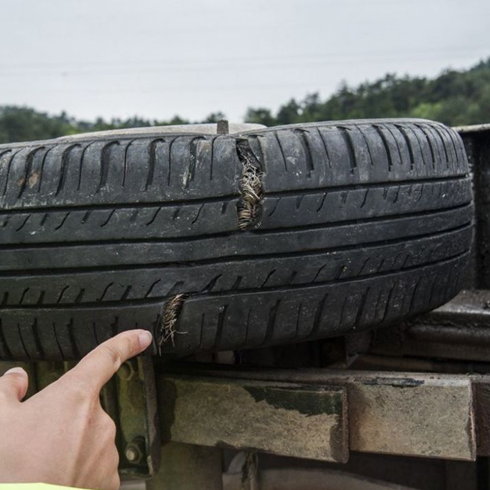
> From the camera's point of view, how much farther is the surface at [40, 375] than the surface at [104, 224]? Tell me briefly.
Approximately 21.1 centimetres.
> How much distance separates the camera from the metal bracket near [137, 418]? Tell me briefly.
105.1 centimetres.
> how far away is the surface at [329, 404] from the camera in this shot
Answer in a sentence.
I'd estimate 99.1 centimetres.
